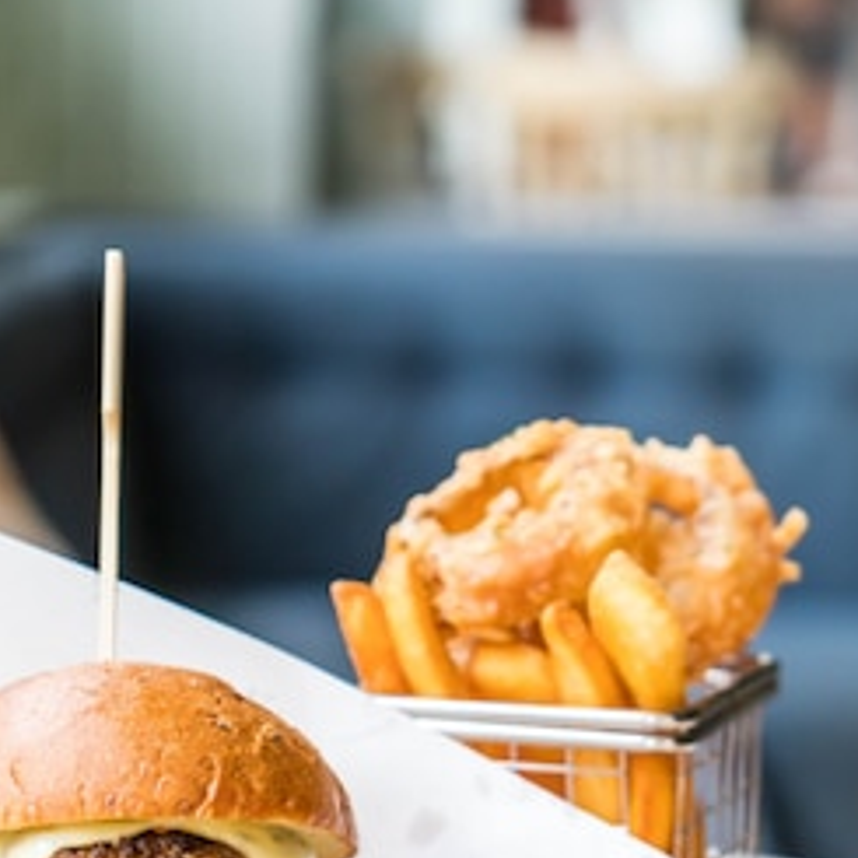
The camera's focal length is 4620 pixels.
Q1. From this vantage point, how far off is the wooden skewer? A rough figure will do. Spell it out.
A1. Forty-one inches.

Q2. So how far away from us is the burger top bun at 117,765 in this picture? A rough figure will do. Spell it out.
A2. Forty inches.

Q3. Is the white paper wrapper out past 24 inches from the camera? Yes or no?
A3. Yes.

